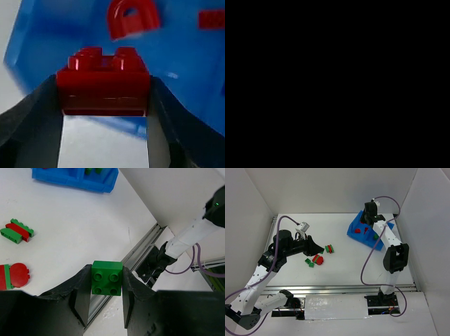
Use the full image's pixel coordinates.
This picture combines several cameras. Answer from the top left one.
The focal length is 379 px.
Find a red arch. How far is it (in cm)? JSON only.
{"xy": [133, 13], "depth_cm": 33.6}
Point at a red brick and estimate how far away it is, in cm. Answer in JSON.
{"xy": [103, 81], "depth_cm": 12.7}
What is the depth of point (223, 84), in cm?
22.3
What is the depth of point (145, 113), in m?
0.132
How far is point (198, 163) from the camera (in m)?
0.067
